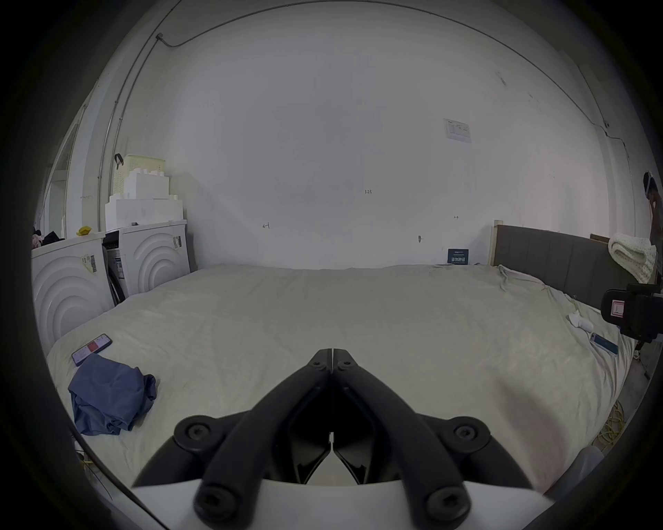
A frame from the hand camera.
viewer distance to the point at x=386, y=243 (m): 1.175
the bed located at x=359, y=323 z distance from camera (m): 0.520
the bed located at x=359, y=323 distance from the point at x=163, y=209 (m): 1.313
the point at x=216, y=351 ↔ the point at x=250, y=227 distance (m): 0.967
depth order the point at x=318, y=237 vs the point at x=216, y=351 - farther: point at x=318, y=237
